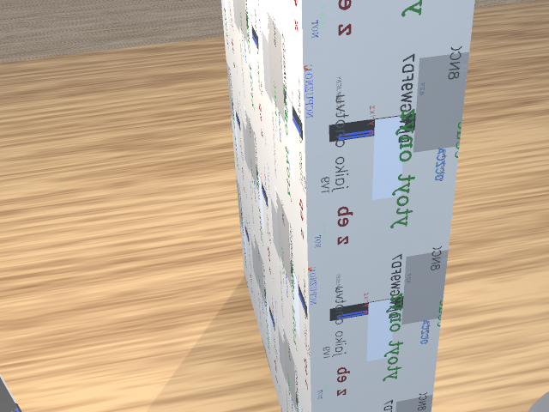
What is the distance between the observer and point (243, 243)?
50.0 cm

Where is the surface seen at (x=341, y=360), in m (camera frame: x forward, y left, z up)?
(0.303, -0.027, -0.061)

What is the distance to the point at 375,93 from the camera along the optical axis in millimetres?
240

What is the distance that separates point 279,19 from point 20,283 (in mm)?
348

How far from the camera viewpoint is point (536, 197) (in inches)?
23.27

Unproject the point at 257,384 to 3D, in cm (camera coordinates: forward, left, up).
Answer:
(44.4, 1.0, -10.4)

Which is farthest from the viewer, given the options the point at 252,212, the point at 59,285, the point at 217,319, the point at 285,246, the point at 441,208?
the point at 59,285

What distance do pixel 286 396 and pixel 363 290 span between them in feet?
0.42

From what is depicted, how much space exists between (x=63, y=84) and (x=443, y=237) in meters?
0.62

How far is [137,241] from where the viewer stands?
56.6cm

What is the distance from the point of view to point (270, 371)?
1.477ft

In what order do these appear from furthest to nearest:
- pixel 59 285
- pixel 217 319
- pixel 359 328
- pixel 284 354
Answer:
pixel 59 285, pixel 217 319, pixel 284 354, pixel 359 328

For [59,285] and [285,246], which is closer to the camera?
[285,246]

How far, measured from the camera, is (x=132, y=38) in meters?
2.91

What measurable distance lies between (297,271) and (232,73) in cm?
15.5

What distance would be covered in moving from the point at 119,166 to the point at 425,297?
0.42 m

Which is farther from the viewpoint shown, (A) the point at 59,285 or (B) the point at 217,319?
(A) the point at 59,285

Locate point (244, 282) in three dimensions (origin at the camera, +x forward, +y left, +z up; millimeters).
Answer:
(521, 20, -53)

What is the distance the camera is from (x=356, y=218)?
0.27 metres

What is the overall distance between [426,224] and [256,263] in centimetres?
18.2

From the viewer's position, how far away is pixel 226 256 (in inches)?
21.53

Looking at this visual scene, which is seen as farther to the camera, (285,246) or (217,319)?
(217,319)

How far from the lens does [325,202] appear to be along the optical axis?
25.9 cm
